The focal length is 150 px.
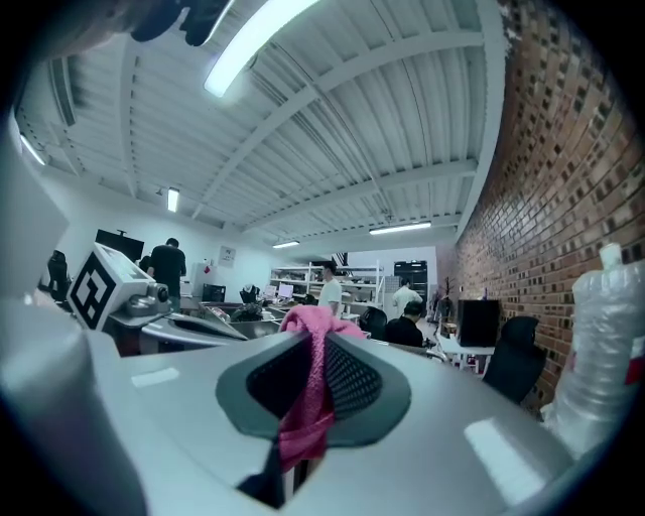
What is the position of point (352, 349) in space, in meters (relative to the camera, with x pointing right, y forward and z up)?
(0.019, 0.077, -0.058)

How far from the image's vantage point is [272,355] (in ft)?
0.221

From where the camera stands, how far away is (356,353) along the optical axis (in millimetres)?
73

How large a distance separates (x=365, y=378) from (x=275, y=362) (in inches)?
1.83

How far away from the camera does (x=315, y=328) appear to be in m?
0.101

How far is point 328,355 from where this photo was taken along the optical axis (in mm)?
96

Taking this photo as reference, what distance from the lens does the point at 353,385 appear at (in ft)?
0.217

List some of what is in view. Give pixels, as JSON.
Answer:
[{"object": "cloth", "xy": [308, 403]}]

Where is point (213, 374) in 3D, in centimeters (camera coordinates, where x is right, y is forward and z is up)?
(-4.5, 4.5, -5.3)

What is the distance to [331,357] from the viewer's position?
0.306 feet

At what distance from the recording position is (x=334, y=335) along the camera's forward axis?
0.096m

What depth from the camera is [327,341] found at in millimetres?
98
